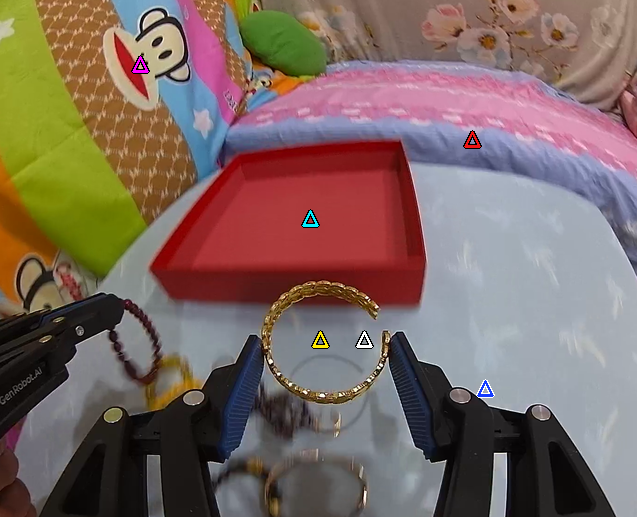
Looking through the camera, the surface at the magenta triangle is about 34 centimeters away.
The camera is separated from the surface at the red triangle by 38 centimeters.
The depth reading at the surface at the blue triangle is 16 centimeters.
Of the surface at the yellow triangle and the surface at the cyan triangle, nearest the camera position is the surface at the yellow triangle.
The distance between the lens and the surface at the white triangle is 21 centimeters.
